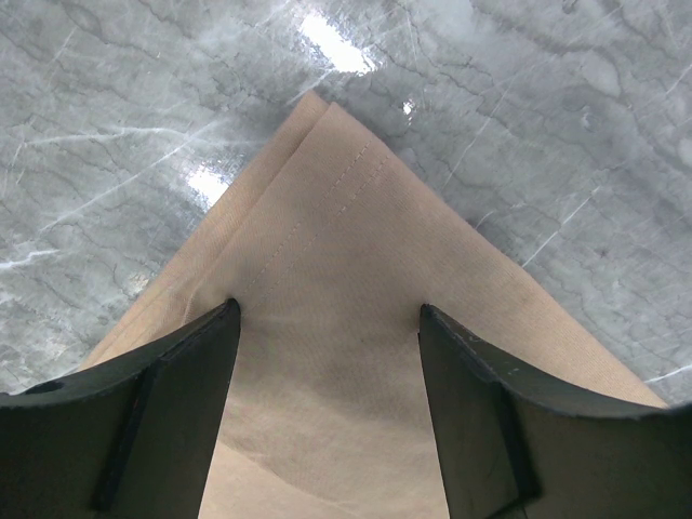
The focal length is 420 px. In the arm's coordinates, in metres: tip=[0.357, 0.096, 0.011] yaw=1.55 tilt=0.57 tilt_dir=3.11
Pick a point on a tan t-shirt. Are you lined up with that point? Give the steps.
Tan t-shirt: at (336, 239)
Going straight down, the gripper lands at: (328, 304)
Offset right in the picture ≈ 0.002 m
Offset up in the picture ≈ 0.025 m
Picture right, in the arm's axes = (cos(yaw), sin(yaw)) = (cos(1.55), sin(1.55)) = (0.021, 1.000)
Picture up, in the arm's axes = (-sin(yaw), cos(yaw)) = (-1.000, 0.021)
Move = offset right × picture right + offset up × picture up = 0.002 × (0.021, 1.000) + 0.025 × (-1.000, 0.021) = (-0.025, 0.003) m
Goal = tip + move = (0.357, 0.096) + (-0.025, 0.003) = (0.332, 0.099) m
Distance to move = √((-0.025)² + 0.003²) = 0.025 m
Lined up (within 0.02 m)? 0.025 ≥ 0.02, so no
